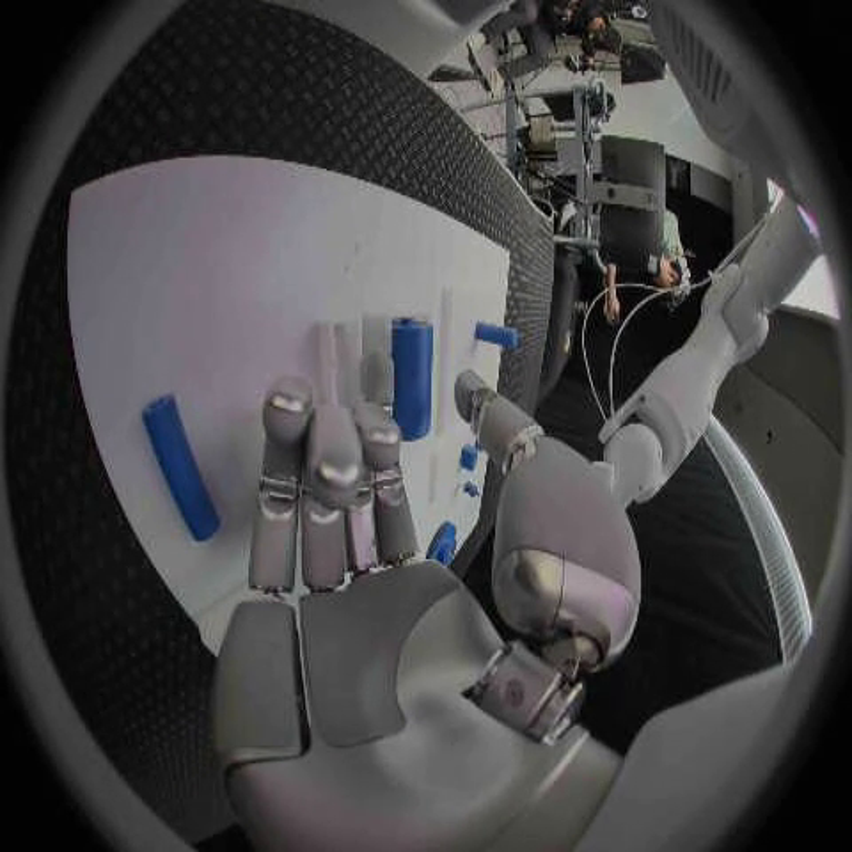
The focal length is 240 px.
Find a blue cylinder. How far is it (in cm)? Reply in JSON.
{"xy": [412, 338], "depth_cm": 13.4}
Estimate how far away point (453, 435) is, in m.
0.260
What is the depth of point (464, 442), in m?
0.288
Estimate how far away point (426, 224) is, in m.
0.155
